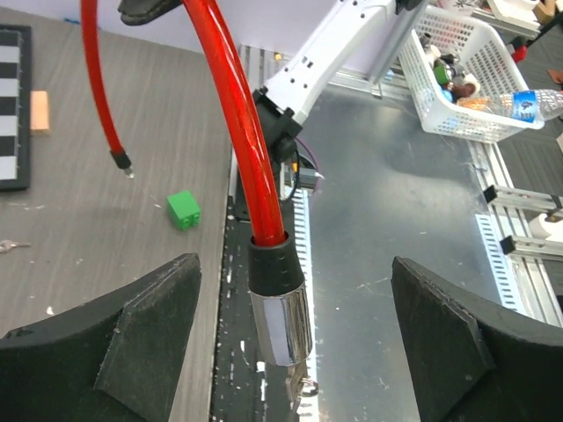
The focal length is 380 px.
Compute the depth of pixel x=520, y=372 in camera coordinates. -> It's 5.9 centimeters away.
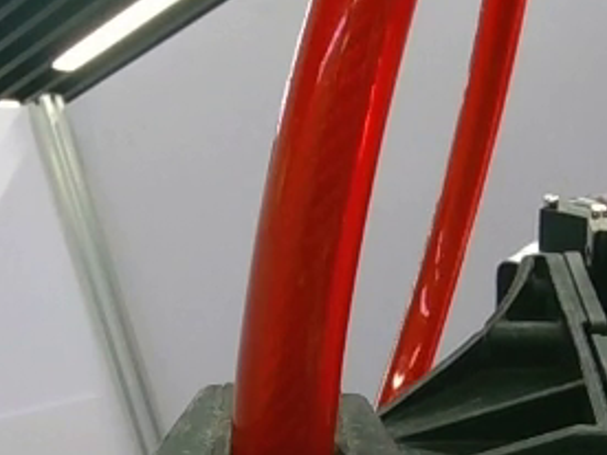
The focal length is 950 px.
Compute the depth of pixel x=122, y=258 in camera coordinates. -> It's 110.3 centimeters away.
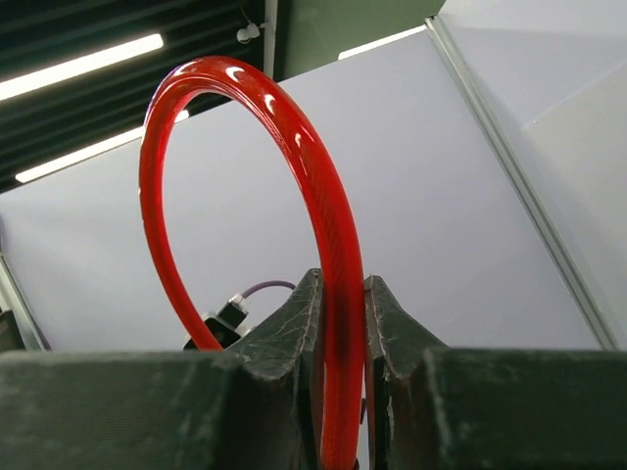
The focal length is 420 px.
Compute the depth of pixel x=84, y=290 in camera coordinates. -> It's 82.8 centimeters away.
